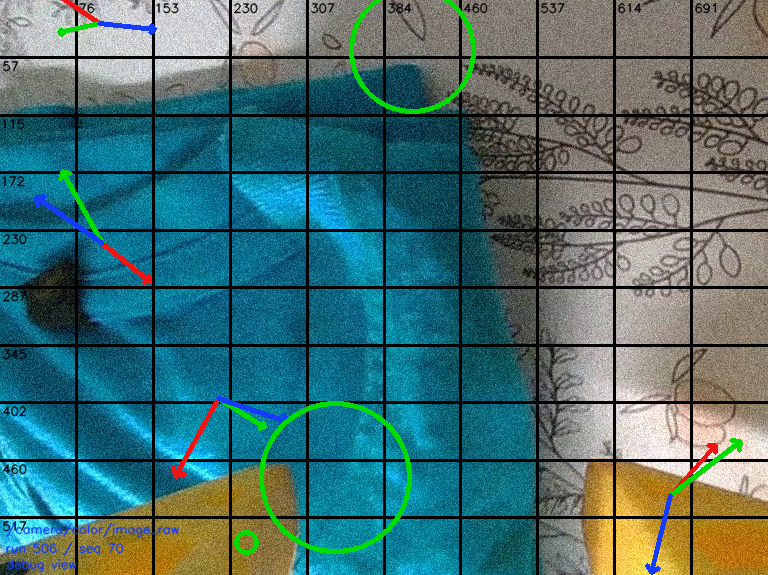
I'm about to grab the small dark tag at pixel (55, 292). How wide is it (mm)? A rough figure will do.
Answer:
13
